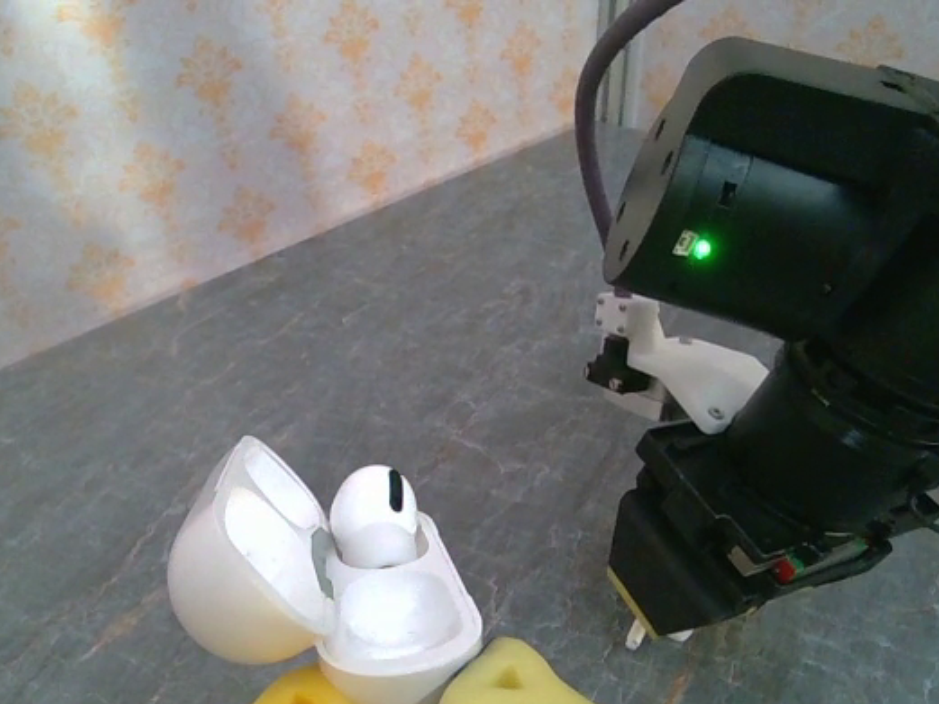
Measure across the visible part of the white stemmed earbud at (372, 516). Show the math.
True size ≈ 1.4 cm
Opposite edges: (330, 516), (417, 516)
Apparent size = 417 − 330 = 87 px
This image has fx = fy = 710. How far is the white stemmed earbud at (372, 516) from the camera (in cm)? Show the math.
Distance from the camera = focal length × true size / apparent size = 710 × 1.4 / 87 = 11.4 cm
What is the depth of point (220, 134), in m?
0.605
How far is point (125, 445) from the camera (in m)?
0.476
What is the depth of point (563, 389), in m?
0.468
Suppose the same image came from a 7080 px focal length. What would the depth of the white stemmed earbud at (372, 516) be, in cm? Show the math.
Distance from the camera = focal length × true size / apparent size = 7080 × 1.4 / 87 = 113.9 cm
